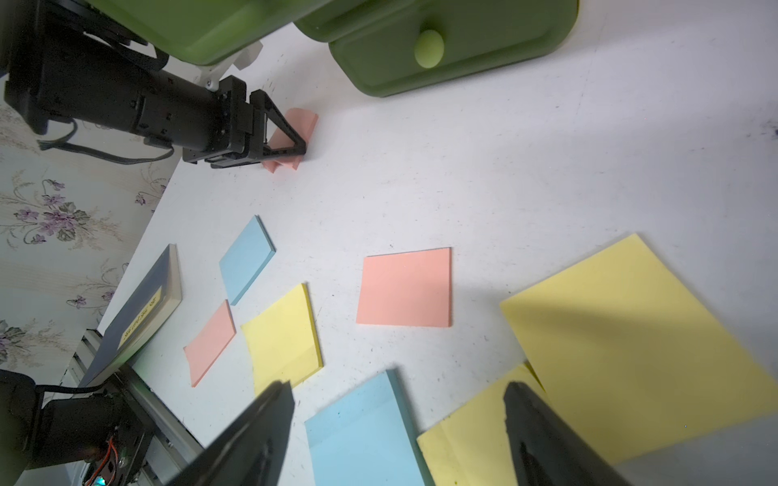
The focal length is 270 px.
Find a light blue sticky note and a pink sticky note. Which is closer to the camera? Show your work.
Light blue sticky note: at (363, 446), depth ≈ 17.5 cm
Pink sticky note: at (406, 280), depth ≈ 20.6 cm
Compare the depths: 17.5 < 20.6
Closer: light blue sticky note
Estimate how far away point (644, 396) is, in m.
0.12
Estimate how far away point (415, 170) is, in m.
0.24
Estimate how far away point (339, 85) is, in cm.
35.6
